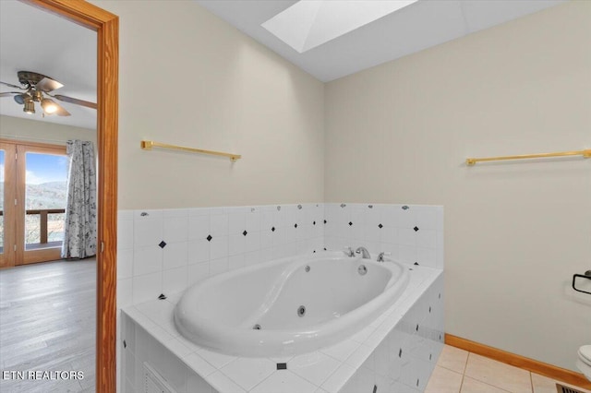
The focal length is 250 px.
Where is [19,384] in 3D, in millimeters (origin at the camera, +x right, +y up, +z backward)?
(-1707, -1163, -1572)

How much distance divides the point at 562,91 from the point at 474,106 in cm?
45

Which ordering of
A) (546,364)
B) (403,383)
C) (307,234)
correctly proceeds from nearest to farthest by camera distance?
(403,383)
(546,364)
(307,234)

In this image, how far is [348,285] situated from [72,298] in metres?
3.08

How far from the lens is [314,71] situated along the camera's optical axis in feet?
8.11

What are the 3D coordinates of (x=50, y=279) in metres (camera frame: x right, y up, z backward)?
(-3.38, -1.15, -3.50)

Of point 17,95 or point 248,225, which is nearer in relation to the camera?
point 248,225

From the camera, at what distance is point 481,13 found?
167 centimetres

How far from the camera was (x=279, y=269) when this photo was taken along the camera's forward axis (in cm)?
195

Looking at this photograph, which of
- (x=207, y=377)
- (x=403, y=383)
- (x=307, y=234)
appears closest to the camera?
(x=207, y=377)

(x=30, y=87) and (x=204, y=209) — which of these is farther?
(x=30, y=87)

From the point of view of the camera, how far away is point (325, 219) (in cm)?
271

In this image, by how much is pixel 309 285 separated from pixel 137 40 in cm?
196

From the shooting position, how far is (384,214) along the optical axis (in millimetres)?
2289

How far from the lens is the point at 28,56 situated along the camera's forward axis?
2.36m

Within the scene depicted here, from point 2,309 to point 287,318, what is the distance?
2997 mm

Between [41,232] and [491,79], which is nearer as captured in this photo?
[491,79]

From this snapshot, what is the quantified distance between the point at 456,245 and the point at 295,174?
1.43 m

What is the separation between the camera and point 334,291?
6.95 ft

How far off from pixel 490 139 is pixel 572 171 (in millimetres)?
469

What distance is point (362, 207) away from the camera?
2.43 m

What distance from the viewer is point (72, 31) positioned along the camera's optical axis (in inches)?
79.4

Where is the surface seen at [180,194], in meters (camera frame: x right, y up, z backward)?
(-0.70, 0.01, -1.54)
